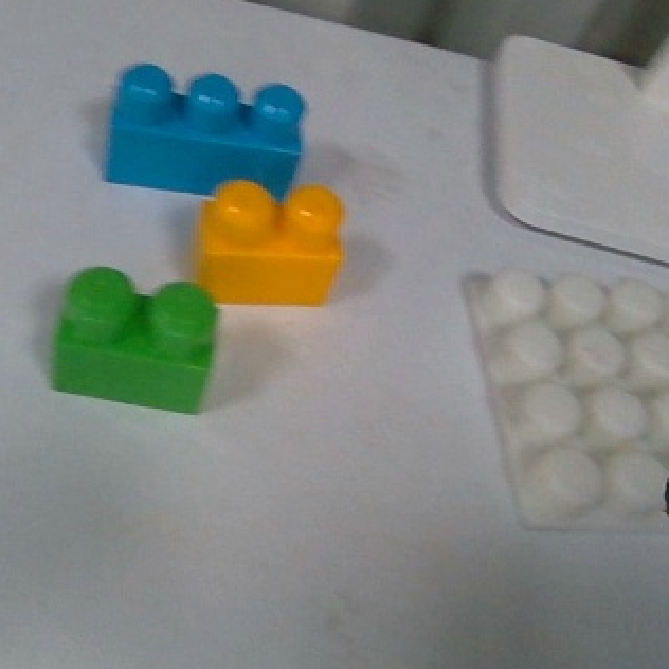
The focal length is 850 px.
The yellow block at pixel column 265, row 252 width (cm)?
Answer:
6.6 centimetres
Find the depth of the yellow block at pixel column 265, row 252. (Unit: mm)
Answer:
374 millimetres
